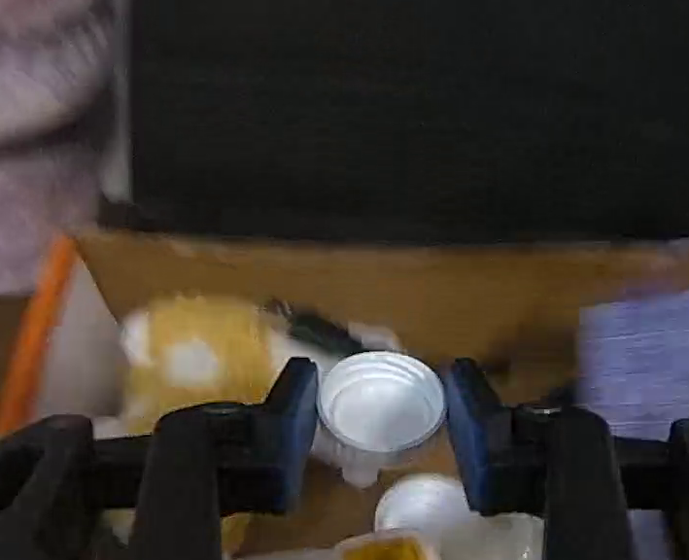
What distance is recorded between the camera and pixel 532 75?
0.848 ft

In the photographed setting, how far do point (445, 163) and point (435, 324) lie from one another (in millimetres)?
64

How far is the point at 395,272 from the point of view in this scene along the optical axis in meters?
0.278

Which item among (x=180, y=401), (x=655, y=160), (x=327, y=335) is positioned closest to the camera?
(x=180, y=401)

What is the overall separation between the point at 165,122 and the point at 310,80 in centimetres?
5.9

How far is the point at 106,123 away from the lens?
324mm

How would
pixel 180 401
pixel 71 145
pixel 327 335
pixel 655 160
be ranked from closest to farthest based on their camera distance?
pixel 180 401 → pixel 327 335 → pixel 655 160 → pixel 71 145

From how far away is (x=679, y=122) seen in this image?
0.872ft

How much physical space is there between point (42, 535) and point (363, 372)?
79 millimetres

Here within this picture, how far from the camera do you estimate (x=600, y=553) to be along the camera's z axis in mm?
67

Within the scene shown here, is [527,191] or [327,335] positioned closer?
[327,335]

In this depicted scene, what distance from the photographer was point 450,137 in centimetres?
27.5

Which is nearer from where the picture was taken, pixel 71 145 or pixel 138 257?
pixel 138 257

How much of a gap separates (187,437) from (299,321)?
16.3 centimetres

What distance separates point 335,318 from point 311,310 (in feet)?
0.064

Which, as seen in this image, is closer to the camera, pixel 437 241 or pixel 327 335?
pixel 327 335

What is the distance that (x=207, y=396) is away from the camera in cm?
23.5

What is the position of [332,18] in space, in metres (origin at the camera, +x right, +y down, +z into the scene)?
(-0.005, -0.092, 0.247)

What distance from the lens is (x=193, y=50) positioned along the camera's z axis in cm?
25.3

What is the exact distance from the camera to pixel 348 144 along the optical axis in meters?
0.277

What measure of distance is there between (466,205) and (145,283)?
132 mm

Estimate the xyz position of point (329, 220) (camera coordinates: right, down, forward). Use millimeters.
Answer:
(-6, -24, 296)

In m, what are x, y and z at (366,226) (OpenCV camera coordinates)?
(0.009, -0.022, 0.297)
